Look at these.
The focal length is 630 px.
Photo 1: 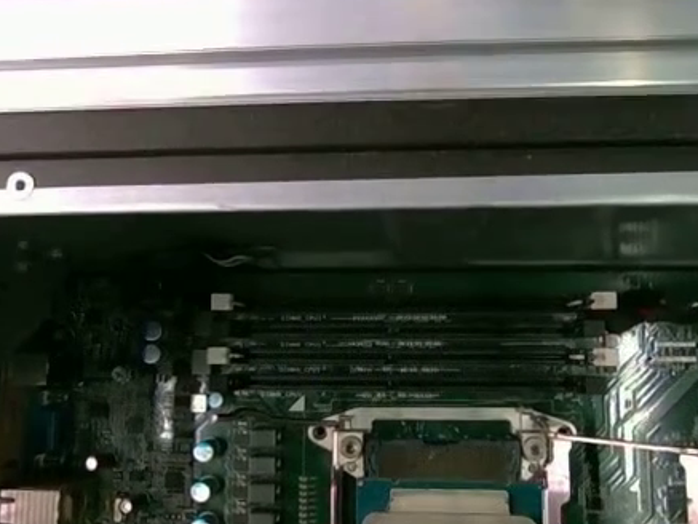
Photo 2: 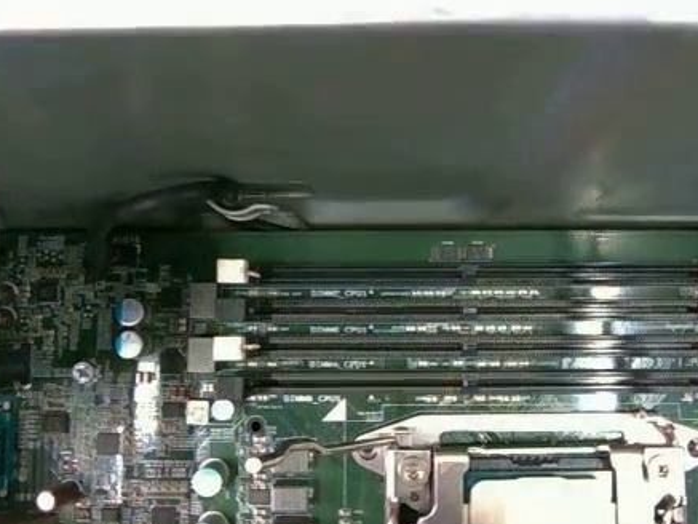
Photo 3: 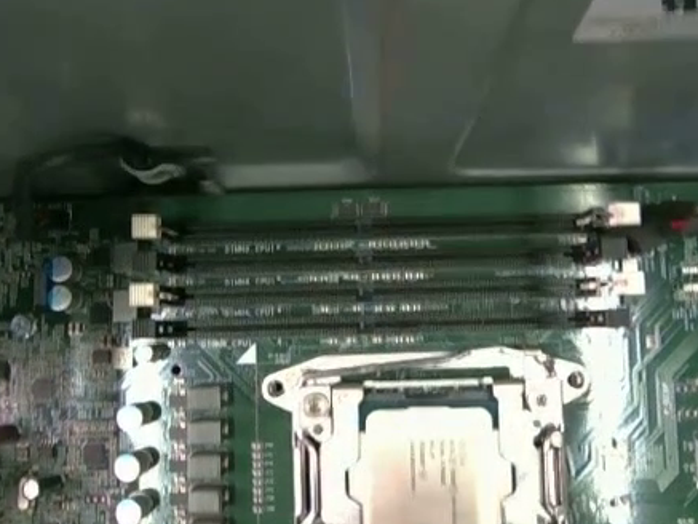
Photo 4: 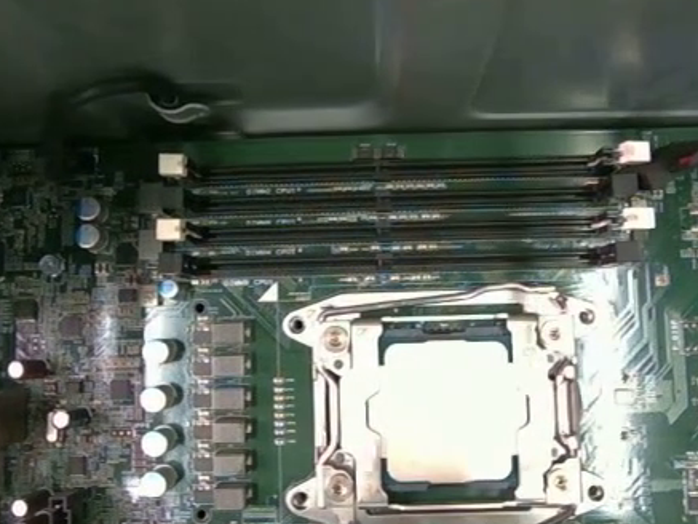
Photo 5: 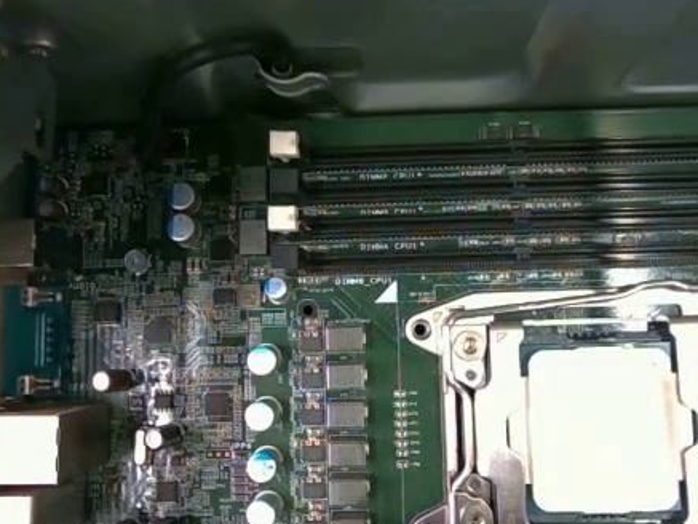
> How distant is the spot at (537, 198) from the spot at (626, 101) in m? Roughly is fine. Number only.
0.04
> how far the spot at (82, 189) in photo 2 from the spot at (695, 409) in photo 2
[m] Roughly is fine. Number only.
0.17
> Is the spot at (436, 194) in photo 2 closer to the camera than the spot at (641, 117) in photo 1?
No.
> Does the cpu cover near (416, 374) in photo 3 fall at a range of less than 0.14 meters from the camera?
No.
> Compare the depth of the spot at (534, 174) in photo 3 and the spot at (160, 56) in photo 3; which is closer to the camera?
spot at (160, 56) in photo 3
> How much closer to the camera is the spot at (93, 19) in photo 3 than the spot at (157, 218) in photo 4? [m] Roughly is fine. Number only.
0.11
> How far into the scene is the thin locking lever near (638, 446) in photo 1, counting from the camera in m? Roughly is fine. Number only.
0.23
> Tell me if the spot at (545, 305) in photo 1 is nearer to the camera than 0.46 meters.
Yes.
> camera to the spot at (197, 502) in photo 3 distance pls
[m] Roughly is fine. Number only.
0.19
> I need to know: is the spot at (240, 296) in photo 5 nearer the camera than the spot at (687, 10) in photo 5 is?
No.
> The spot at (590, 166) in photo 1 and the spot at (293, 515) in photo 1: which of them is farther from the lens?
spot at (293, 515) in photo 1
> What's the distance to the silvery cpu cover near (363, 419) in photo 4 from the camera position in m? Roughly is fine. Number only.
0.20
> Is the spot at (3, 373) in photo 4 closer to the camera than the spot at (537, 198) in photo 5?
No.
